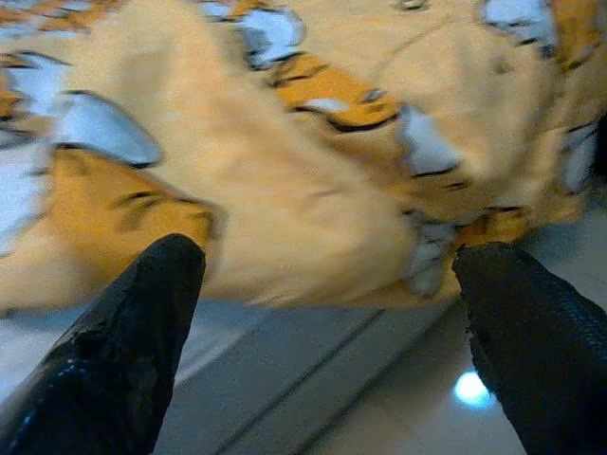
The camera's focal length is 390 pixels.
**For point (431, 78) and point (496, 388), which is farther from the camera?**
Point (431, 78), it's more distant.

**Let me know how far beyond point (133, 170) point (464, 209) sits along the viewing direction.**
My estimate is 9.7 centimeters.

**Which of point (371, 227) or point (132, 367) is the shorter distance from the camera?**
Point (132, 367) is nearer.

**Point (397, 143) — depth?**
Around 36.7 centimeters.

